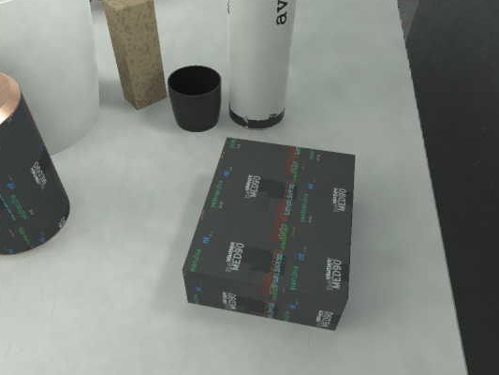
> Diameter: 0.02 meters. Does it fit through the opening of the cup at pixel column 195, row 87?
yes
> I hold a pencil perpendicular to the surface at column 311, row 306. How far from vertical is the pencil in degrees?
90
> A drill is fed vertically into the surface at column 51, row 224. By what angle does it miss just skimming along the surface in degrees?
0
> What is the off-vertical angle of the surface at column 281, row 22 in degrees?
0
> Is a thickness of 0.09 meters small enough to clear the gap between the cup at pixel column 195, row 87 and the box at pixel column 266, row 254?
no
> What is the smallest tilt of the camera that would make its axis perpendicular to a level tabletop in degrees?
43
